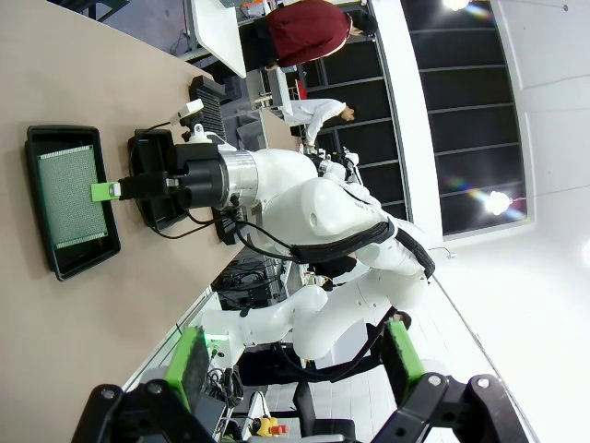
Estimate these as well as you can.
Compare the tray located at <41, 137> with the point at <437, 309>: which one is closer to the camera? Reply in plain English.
From the camera's viewpoint, the closer of the tray located at <41, 137> and the point at <437, 309> is the tray located at <41, 137>.

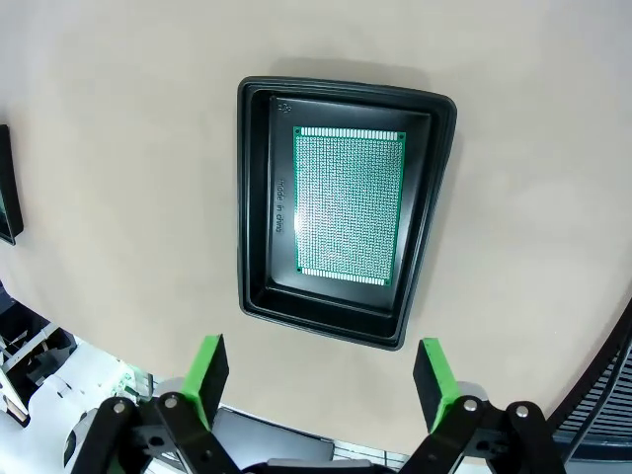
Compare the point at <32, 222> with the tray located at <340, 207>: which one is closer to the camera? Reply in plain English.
From the camera's viewpoint, the closer of the point at <32, 222> and the tray located at <340, 207> is the tray located at <340, 207>.

